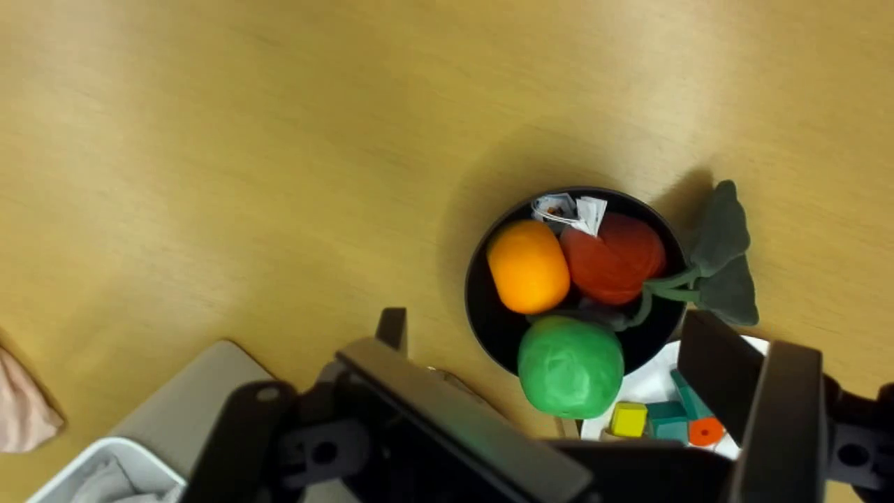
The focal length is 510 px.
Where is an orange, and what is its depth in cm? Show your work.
Position in the image: (526, 259)
Edge pixels: (513, 222), (543, 311)
Apparent size = √((543 - 513)² + (311 - 222)²) = 94 px
Actual size ≈ 7.2 cm
Depth = focal length × actual size / apparent size = 510 × 7.2 / 94 = 39.1 cm
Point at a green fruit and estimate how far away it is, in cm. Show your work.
Position in the image: (569, 350)
Edge pixels: (519, 353), (620, 383)
Apparent size = √((620 - 519)² + (383 - 353)²) = 105 px
Actual size ≈ 7.3 cm
Depth = focal length × actual size / apparent size = 510 × 7.3 / 105 = 35.5 cm
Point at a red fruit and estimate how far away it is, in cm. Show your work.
Position in the image: (616, 259)
Edge pixels: (571, 274), (661, 242)
Apparent size = √((661 - 571)² + (274 - 242)²) = 96 px
Actual size ≈ 6.9 cm
Depth = focal length × actual size / apparent size = 510 × 6.9 / 96 = 36.7 cm
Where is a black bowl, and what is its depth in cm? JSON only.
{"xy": [501, 325], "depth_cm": 44.2}
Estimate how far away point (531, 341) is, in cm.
37.6
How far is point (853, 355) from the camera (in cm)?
46.1
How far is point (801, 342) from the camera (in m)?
0.46
